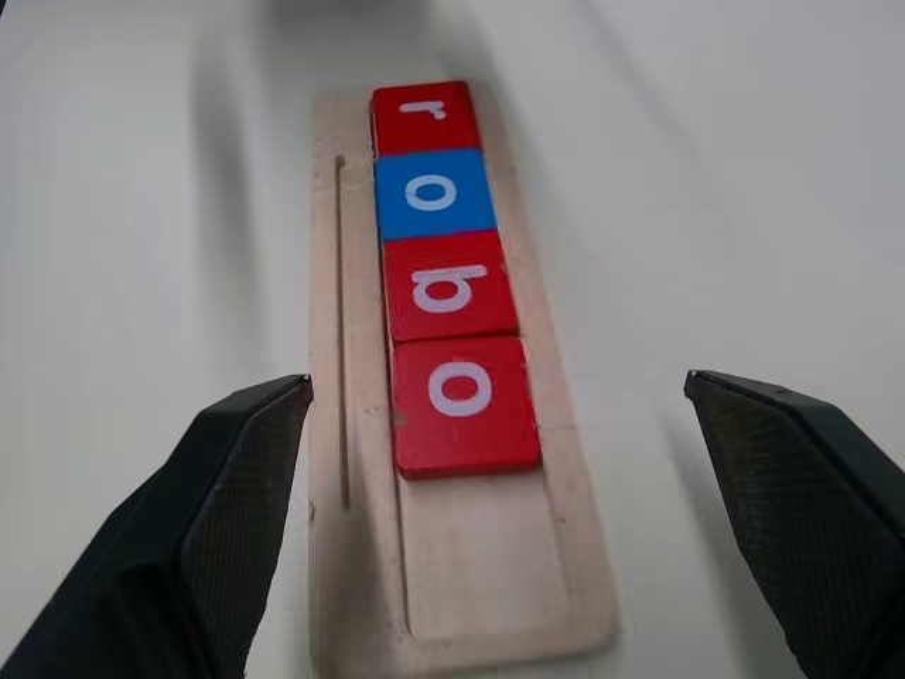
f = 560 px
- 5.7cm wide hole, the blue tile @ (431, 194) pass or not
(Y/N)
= Y.
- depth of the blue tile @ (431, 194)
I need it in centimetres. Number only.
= 15.6
